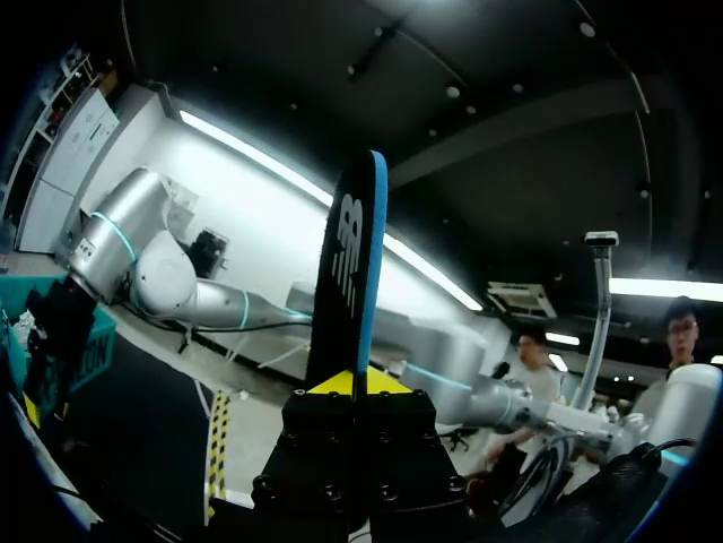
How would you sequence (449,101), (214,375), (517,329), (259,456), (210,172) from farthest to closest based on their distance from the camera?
(517,329) → (210,172) → (214,375) → (449,101) → (259,456)

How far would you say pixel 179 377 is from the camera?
2.027 feet

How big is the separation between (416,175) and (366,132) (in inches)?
33.03

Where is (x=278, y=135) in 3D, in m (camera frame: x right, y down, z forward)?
(-1.127, -1.910, 2.630)

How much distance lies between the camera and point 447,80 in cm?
147.6

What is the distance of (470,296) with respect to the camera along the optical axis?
3.82 meters

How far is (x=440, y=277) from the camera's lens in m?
3.71

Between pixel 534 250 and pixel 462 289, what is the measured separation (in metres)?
1.38

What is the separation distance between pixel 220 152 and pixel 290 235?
1.65m

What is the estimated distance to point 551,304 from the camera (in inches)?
102.43

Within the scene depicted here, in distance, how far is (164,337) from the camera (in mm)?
2042

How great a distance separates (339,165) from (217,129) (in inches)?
69.14

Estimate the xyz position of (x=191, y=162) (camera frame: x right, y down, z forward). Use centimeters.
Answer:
(-236.3, -159.9, 237.0)

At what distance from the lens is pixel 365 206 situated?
0.12m

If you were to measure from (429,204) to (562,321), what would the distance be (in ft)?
9.83

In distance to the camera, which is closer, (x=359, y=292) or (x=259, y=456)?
(x=359, y=292)

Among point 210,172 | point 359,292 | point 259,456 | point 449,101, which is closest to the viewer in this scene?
point 359,292

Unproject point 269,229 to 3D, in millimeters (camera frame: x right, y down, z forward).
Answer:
(-1206, -634, 2870)

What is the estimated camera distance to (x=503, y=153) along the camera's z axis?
74.67 inches

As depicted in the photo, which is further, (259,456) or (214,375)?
(214,375)

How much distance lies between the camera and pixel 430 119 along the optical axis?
1.97 metres

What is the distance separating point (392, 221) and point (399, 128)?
1.45 meters

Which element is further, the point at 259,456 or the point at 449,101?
the point at 449,101
